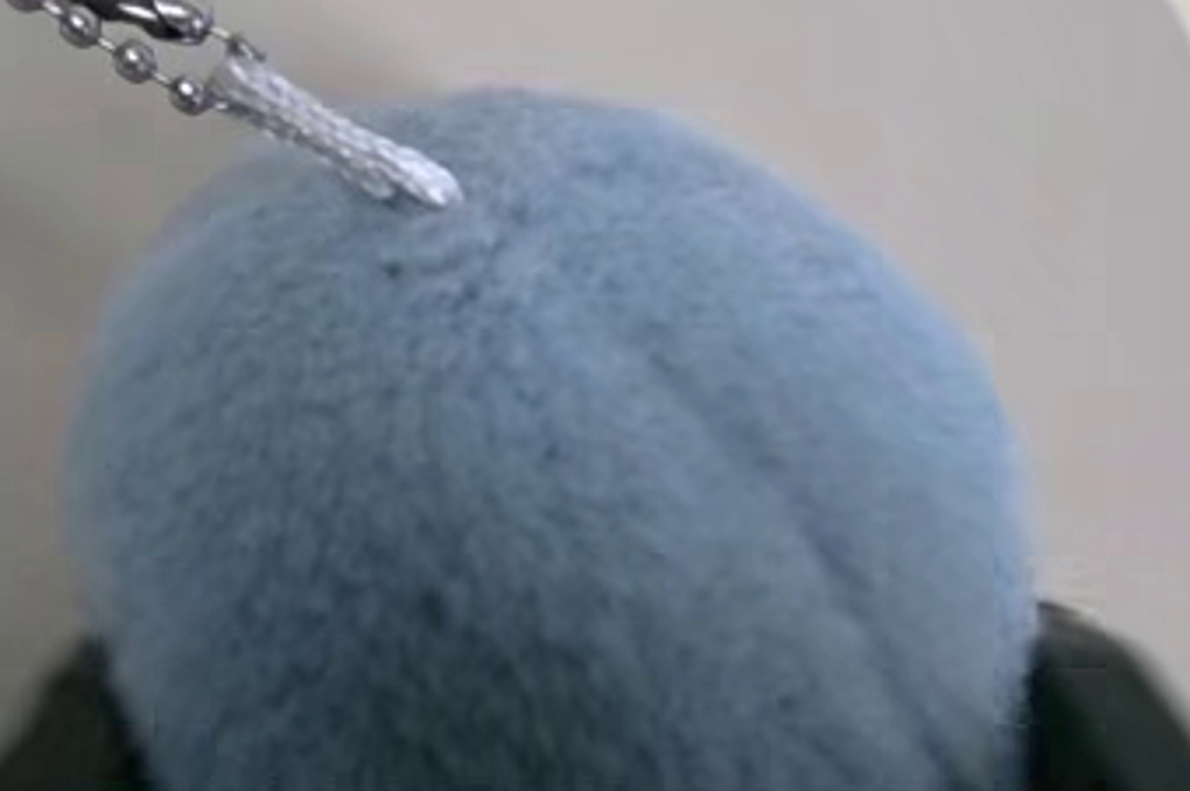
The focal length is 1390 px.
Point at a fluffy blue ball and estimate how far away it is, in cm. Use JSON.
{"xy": [547, 537], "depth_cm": 6.6}
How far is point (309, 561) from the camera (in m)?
0.069
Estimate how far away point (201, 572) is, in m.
0.072
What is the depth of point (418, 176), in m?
0.077
